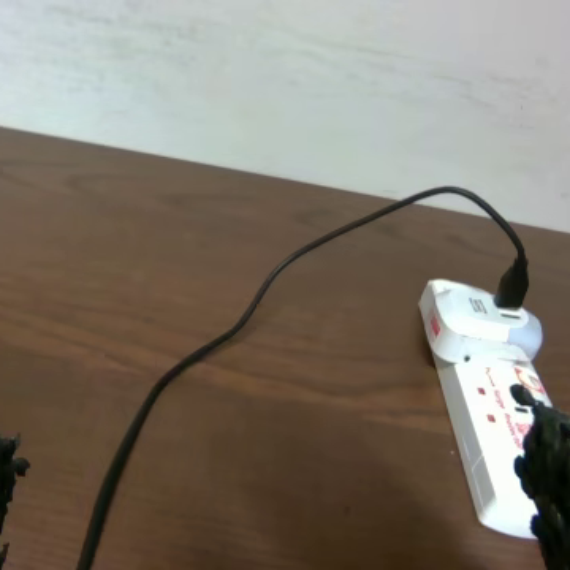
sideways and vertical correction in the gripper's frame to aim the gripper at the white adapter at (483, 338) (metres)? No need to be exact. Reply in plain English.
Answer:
The sideways and vertical offset from the gripper's axis to the white adapter at (483, 338) is 0.15 m to the right and 0.10 m down.
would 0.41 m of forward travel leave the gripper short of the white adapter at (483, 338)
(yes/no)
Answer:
No
